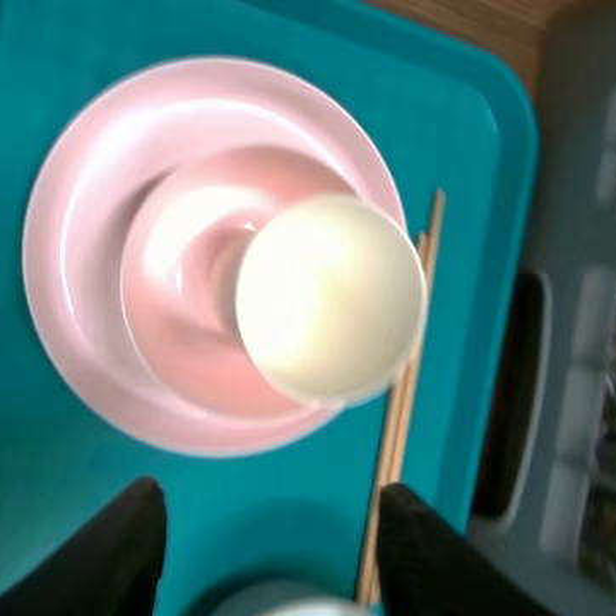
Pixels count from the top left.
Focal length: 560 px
From the hand's current position, the pink plate at [197, 108] is to the left.
From the hand's current position, the pink bowl at [216, 199] is to the left.
From the hand's current position, the teal tray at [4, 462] is to the left.
Projected onto the approach axis, the distance from the fingertips to the pink plate at [197, 108] comes to 20.6 centimetres.
In the gripper's own frame, the pink plate at [197, 108]'s up/down displacement from the approach line is 4.2 centimetres up.
The remaining forward travel before the fingers are even with the teal tray is 12.7 centimetres.
